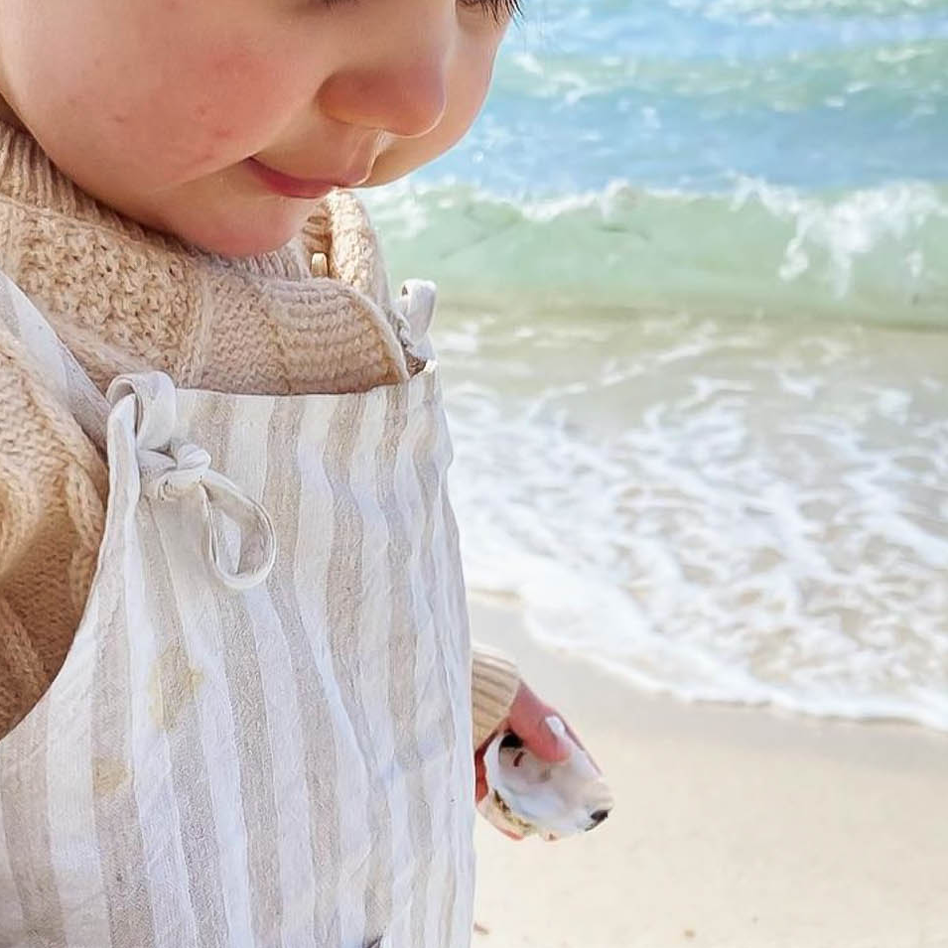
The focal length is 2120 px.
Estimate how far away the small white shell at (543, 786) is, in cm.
71.7
